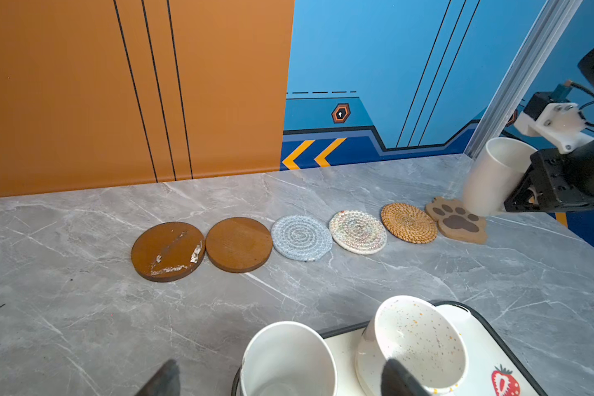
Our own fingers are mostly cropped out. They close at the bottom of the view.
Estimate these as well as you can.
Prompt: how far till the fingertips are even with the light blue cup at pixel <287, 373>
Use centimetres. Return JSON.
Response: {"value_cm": 13.7}

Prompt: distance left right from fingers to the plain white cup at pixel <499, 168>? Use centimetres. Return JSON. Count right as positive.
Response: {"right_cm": 31.4}

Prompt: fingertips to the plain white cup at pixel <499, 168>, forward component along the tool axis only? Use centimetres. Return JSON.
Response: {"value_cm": 31.7}

